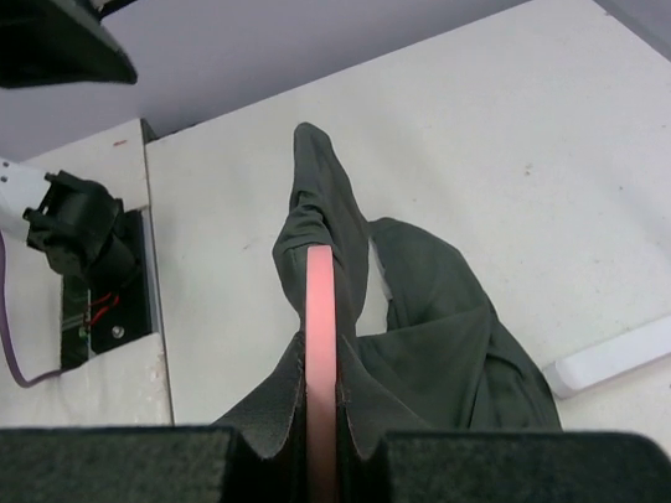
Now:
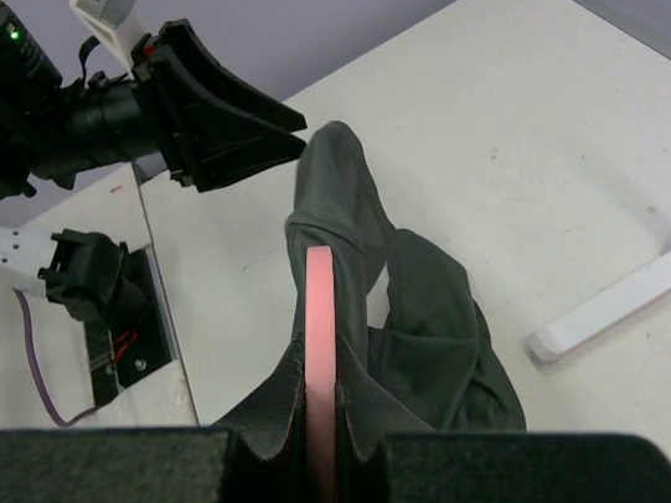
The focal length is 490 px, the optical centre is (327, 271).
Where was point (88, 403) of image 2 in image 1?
[54, 364]
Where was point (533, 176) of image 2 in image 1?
[567, 200]
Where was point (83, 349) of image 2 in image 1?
[58, 306]
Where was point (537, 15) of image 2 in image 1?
[589, 37]
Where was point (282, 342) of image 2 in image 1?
[275, 332]
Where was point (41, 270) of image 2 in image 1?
[28, 211]
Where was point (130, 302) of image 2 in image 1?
[118, 263]
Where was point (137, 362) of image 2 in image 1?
[114, 328]
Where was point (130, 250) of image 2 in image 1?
[126, 209]
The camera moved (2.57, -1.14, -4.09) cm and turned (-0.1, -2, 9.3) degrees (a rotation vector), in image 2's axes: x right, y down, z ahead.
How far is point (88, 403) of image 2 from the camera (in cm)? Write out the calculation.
In image 1: (54, 364)
Lens distortion: small
Without the rotation = (54, 364) rotated by (0.1, 2, -9.3) degrees = (94, 402)
Disparity in x = 94 − 88 = 6 px, too small to triangulate
Depth ≈ 60.8 cm
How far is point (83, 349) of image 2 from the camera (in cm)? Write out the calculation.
In image 1: (58, 306)
Lens distortion: small
Without the rotation = (58, 306) rotated by (0.1, 2, -9.3) degrees = (89, 345)
Disparity in x = 89 − 83 = 6 px, too small to triangulate
Depth ≈ 65.4 cm
